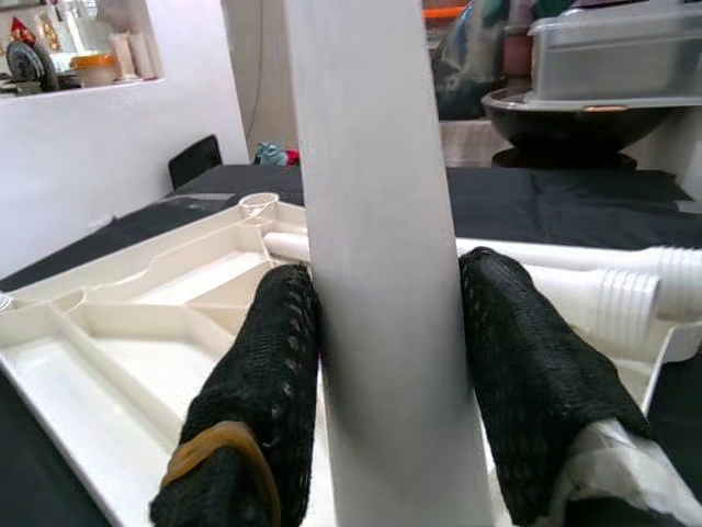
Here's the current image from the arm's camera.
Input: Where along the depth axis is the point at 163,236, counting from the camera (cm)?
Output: 39.5 centimeters
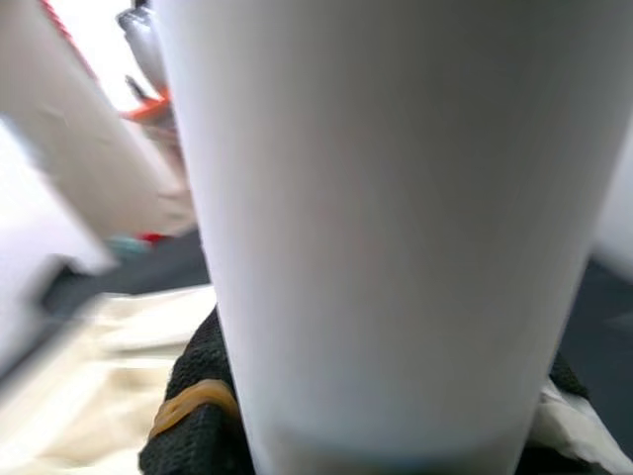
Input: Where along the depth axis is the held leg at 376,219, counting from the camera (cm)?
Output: 4.4 centimeters
